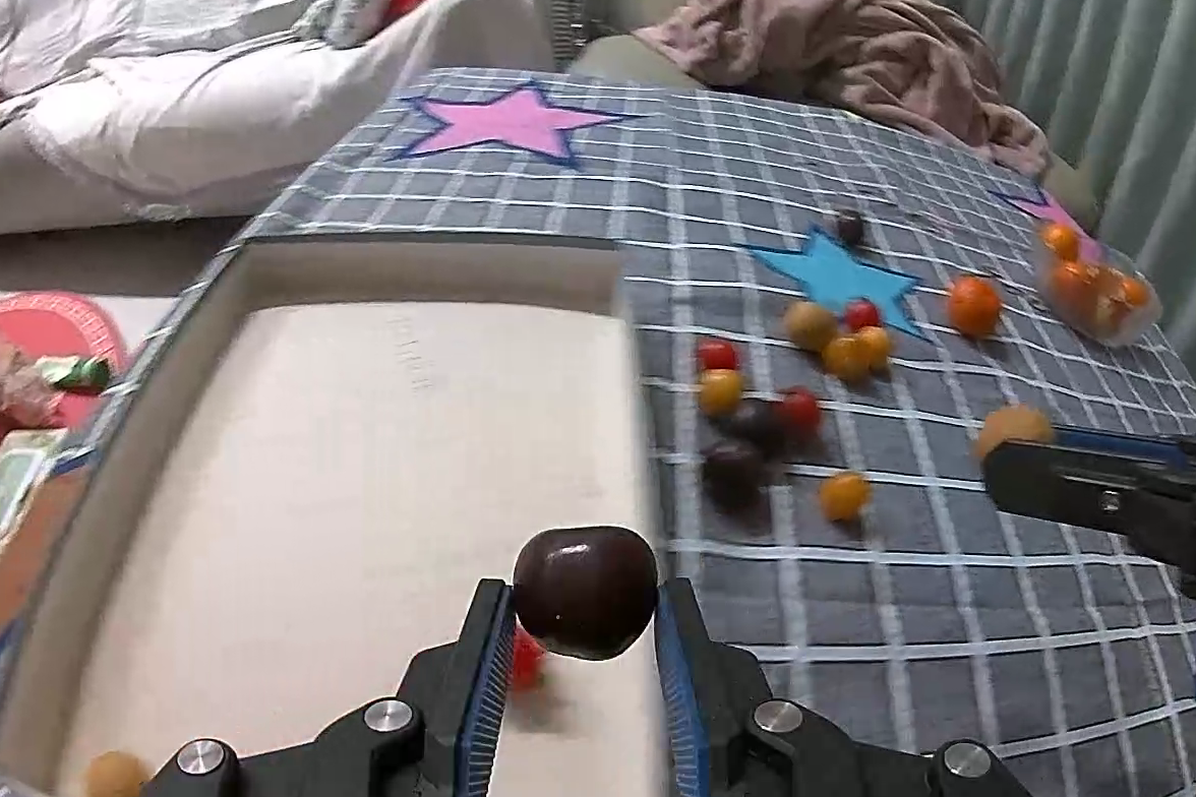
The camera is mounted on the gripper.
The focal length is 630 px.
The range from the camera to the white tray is 31.1 centimeters.
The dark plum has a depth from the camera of 11.1 centimeters.
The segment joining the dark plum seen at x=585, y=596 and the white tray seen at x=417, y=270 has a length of 24.7 centimeters.
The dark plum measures 2.8 centimeters across.
